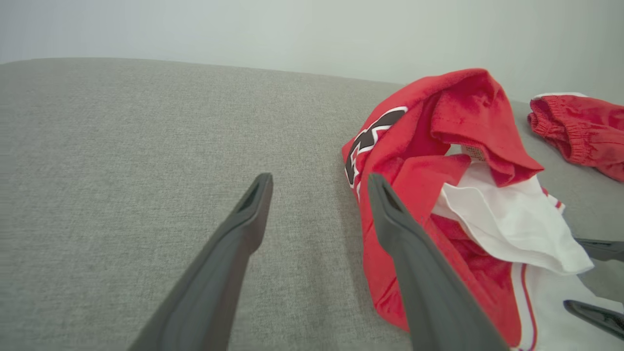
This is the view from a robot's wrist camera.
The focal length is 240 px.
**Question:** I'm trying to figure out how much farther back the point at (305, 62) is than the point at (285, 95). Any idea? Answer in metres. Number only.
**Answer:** 0.213

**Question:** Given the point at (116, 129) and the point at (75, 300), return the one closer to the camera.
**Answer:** point at (75, 300)

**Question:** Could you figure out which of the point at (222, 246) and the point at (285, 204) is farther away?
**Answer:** point at (285, 204)

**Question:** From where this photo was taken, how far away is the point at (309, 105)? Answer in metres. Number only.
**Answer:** 0.280

